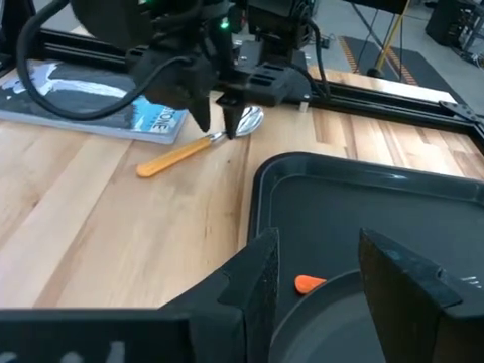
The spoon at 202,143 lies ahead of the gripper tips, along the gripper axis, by 29.3 cm.
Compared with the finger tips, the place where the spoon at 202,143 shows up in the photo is higher.
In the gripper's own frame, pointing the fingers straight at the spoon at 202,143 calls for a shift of 12.1 cm left and 3.9 cm down.
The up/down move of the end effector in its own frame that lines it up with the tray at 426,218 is 12.3 cm down.
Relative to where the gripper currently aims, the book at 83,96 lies 28.3 cm left and 1.4 cm up.
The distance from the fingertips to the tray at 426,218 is 32.4 cm.
